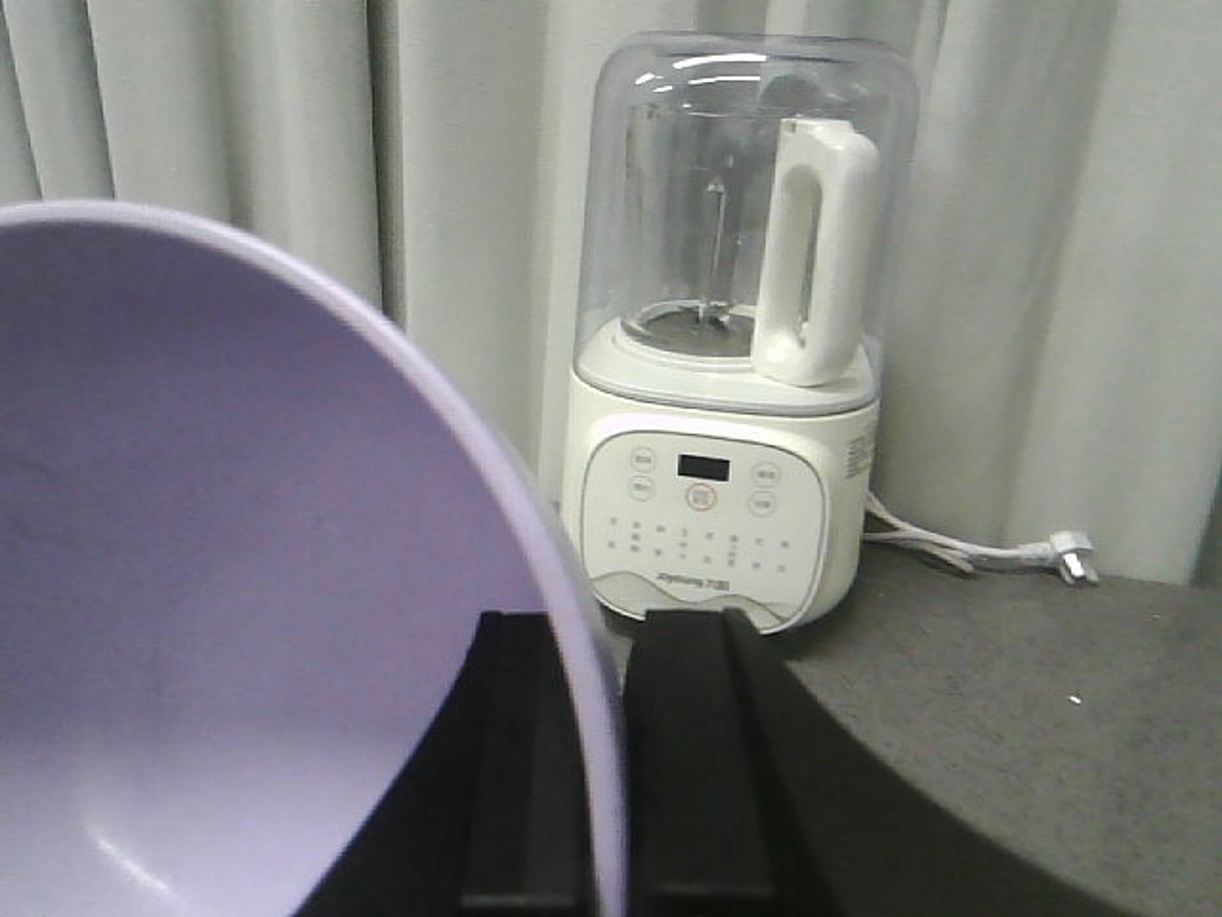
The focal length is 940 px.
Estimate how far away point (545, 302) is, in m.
0.765
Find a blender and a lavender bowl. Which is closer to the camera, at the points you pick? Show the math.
Blender: at (736, 383), depth ≈ 56.9 cm
Lavender bowl: at (231, 575), depth ≈ 15.3 cm
Comparison: 15.3 < 56.9
Closer to the camera: lavender bowl
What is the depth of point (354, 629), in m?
0.150
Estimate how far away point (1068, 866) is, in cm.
46.0
